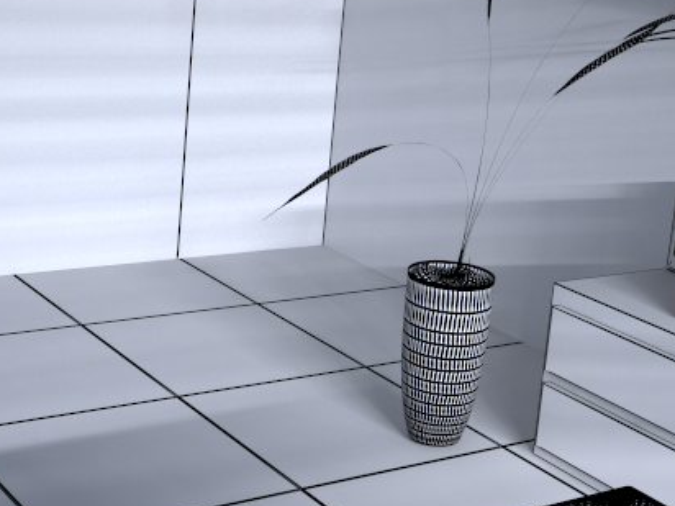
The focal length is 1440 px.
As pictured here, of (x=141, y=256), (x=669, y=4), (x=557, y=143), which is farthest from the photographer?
(x=141, y=256)

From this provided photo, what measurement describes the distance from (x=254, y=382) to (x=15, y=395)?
64cm

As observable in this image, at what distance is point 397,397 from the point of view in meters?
3.95

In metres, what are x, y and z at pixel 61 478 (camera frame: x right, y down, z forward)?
(-0.62, 0.50, 3.29)

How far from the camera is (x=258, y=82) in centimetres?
502

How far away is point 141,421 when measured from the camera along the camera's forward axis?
3641 millimetres

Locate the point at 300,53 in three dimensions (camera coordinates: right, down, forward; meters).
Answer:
(-0.13, -0.71, 5.08)

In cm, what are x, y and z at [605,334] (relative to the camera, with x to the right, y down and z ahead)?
(62, 19, 337)

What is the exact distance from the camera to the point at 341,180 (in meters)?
5.24

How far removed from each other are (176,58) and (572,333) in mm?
1940

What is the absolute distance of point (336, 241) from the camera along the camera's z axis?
5293 mm

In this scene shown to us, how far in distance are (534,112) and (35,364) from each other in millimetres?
1637

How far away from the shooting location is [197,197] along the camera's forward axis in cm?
501

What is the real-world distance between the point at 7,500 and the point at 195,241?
198 cm

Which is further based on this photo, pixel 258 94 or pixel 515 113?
pixel 258 94

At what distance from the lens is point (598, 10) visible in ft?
13.4

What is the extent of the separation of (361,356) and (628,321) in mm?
1097

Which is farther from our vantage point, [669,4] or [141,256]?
[141,256]

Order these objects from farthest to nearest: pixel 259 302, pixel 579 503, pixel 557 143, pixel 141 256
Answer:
pixel 141 256
pixel 259 302
pixel 557 143
pixel 579 503

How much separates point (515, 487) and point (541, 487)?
0.22ft

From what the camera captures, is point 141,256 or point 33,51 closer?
point 33,51

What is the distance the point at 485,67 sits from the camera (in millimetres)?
4516

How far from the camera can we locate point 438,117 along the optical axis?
15.5 ft
